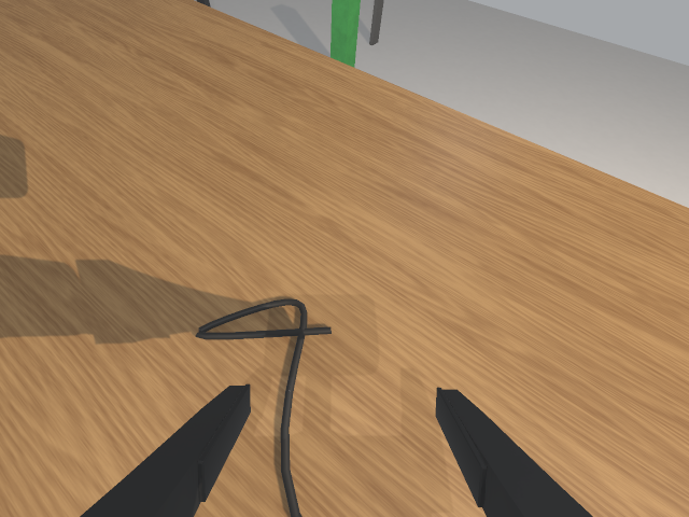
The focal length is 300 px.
**Question:** what's the real distance the point at (664, 187) to the point at (45, 492)
Tell me briefly.
**Answer:** About 2649 millimeters apart.

**Question:** How far from the camera would you say the point at (45, 492) is? Tell me briefly.
**Answer:** Approximately 141 millimeters.

**Question:** ok so the point at (16, 263) and the point at (664, 187), which one is further away from the camera in this shot
Tell me briefly.
**Answer:** It would be the point at (664, 187).

**Question:** How far does the camera sit from the point at (677, 351)? Tell me briefly.
**Answer:** I'd say 203 millimeters.

